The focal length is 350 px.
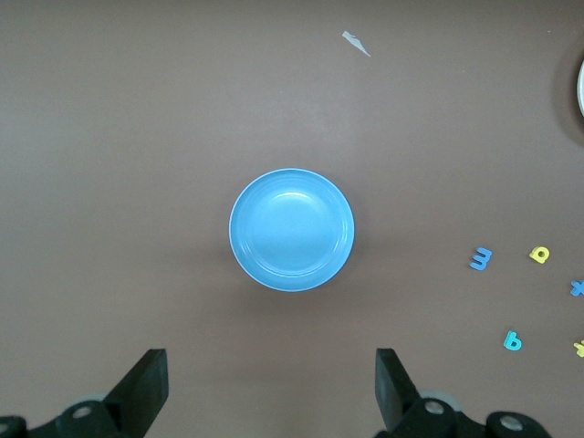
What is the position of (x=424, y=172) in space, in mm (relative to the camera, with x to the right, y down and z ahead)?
(209, -82, 568)

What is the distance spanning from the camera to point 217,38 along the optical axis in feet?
1.78

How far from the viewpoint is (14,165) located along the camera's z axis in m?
0.57

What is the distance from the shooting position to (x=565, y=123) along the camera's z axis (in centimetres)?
55.6

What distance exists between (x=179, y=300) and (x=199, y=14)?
1.510 feet

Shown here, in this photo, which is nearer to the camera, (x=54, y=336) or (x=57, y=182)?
(x=57, y=182)

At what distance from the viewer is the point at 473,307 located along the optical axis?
60.0cm

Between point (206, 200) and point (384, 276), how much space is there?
1.055 ft

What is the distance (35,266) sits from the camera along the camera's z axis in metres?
0.60

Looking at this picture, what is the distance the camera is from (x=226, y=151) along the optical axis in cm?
56.6

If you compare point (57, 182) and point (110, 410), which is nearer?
point (110, 410)

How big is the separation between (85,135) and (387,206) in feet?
1.65

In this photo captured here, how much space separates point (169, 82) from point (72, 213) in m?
0.27

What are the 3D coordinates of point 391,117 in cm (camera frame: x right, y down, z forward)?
(15.3, -16.7, 55.7)

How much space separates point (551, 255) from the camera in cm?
58.6

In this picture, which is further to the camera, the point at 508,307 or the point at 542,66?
the point at 508,307

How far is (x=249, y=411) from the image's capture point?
0.63m

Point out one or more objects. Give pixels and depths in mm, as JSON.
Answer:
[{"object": "blue plate", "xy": [290, 231], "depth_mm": 579}]
